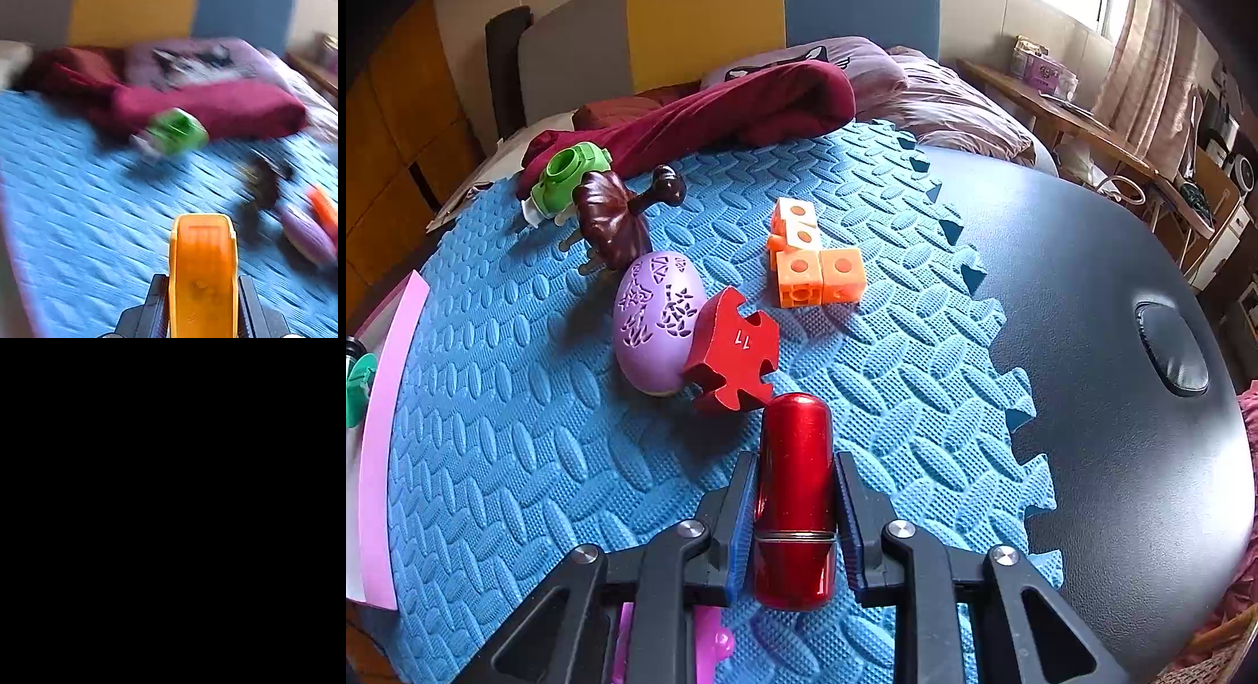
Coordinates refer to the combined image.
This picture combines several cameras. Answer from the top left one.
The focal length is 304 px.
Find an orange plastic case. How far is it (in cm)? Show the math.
Position in the image: (203, 298)
Opposite edges: (168, 303), (237, 303)
Size in the image = 237 - 168 = 69 px
Physical size: about 2.3 cm
Distance from the camera = focal length * physical size / size in the image = 304 * 2.3 / 69 = 10.1 cm
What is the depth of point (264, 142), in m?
0.454
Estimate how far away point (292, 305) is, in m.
0.242
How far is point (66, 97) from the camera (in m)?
0.390
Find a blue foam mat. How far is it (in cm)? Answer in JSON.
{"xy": [84, 213], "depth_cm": 25.2}
